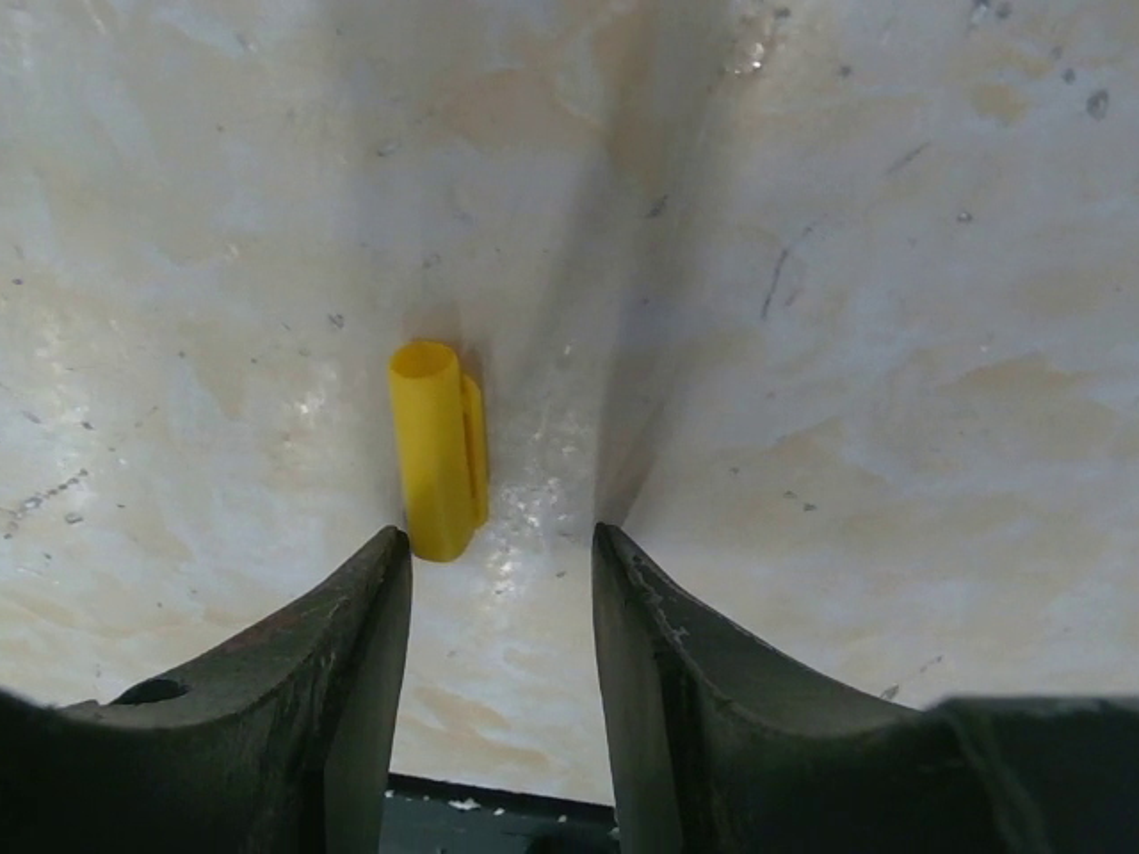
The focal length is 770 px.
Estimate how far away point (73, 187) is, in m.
0.105
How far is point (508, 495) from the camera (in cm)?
14.4
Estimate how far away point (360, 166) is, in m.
0.102
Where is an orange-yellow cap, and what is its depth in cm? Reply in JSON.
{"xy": [438, 451], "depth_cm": 12.5}
